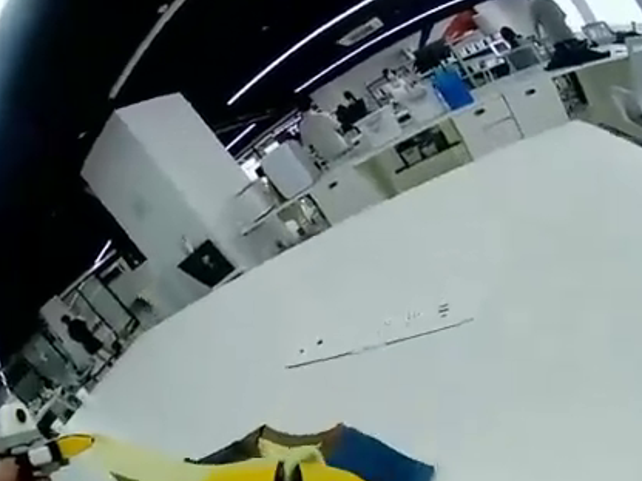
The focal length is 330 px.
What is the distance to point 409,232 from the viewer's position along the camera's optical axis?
2.181 ft

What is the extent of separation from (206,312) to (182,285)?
2131 mm

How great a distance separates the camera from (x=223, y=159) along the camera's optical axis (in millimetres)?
3193

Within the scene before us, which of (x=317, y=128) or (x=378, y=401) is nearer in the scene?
(x=378, y=401)

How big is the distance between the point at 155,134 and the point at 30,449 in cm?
295.5

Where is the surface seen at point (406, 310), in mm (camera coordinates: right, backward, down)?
(118, -426, 92)

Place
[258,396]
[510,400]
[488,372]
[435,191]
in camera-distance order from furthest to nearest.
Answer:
[435,191] → [258,396] → [488,372] → [510,400]

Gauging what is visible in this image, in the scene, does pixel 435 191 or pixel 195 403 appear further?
pixel 435 191

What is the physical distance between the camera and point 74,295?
4836mm

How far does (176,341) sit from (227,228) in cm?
190.9

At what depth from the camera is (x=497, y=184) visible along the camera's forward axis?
0.61m

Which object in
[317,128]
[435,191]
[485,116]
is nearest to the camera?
[435,191]

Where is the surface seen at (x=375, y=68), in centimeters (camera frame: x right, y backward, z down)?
(117.5, -588.7, -353.2)

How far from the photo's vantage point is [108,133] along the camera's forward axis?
2.53 metres

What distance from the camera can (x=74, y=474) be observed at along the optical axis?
1.666 ft

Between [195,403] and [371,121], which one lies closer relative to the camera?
[195,403]

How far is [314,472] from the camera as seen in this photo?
0.09m

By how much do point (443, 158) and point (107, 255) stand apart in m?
5.77

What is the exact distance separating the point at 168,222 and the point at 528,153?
2.84 metres

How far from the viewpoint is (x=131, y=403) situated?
0.73m

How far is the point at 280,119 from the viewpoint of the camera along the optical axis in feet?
20.23

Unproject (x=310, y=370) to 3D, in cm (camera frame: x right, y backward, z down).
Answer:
(-1.2, -42.7, 18.1)

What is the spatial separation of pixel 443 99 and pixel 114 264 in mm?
5642
